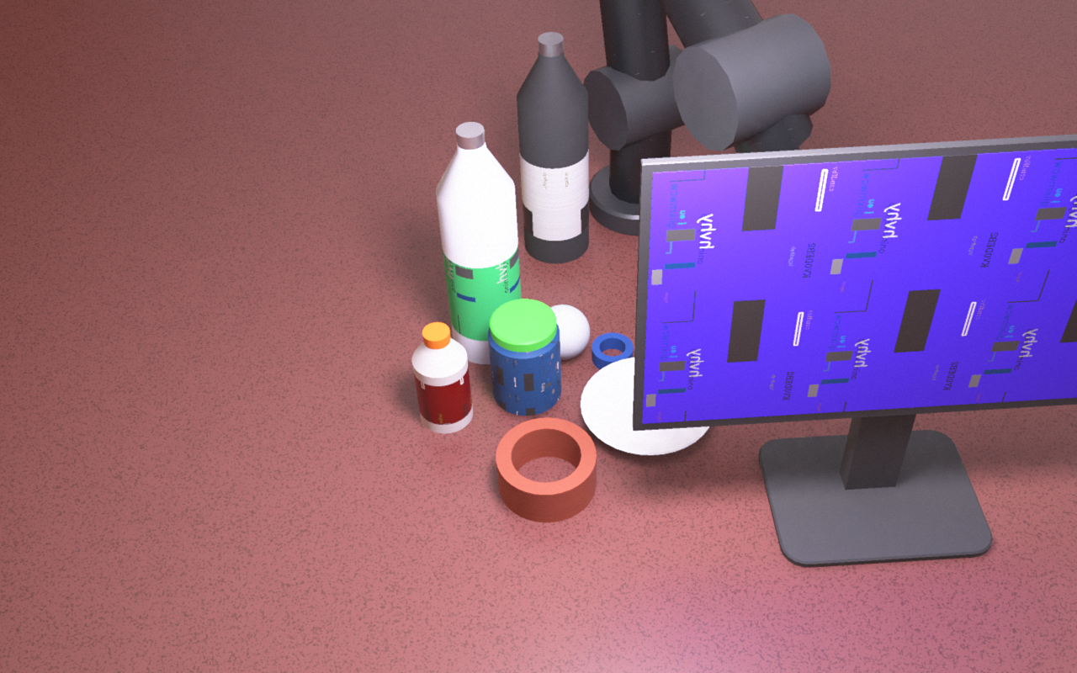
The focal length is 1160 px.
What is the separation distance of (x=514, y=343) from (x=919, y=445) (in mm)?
464

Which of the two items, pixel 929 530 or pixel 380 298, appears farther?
pixel 380 298

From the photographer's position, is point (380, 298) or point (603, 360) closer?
point (603, 360)

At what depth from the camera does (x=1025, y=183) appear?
959 millimetres

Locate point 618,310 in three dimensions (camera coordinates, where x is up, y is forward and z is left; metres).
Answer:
(0.034, 1.481, -0.102)

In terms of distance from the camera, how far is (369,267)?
1558 millimetres

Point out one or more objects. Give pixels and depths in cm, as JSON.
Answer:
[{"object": "jar", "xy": [525, 357], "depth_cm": 128.2}]

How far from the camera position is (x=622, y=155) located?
153.7cm

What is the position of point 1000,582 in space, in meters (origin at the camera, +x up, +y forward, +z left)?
(-0.248, 1.169, -0.467)

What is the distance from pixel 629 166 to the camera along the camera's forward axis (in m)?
1.541

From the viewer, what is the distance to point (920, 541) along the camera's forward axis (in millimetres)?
1197

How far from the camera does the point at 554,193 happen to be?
1.470m

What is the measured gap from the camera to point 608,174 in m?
1.633

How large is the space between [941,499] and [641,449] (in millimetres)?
323

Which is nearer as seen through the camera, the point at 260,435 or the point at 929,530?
the point at 929,530

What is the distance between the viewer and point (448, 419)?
4.340 ft

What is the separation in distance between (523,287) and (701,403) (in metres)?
0.450

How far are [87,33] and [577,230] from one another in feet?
3.518
